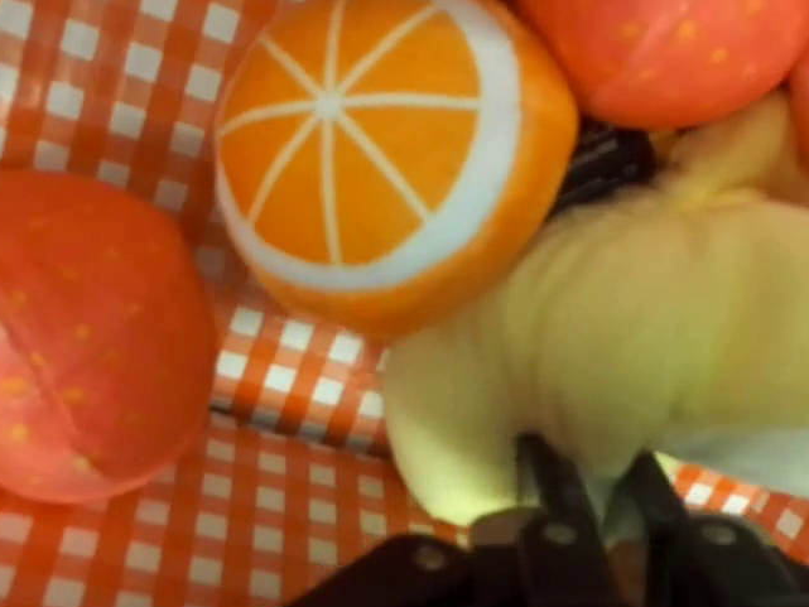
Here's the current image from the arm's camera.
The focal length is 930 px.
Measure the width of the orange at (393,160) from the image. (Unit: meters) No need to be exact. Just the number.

0.06

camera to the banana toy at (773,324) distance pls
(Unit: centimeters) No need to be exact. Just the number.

15

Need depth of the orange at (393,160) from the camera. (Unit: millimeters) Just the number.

133

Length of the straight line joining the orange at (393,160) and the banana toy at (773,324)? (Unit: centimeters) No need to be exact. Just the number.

6

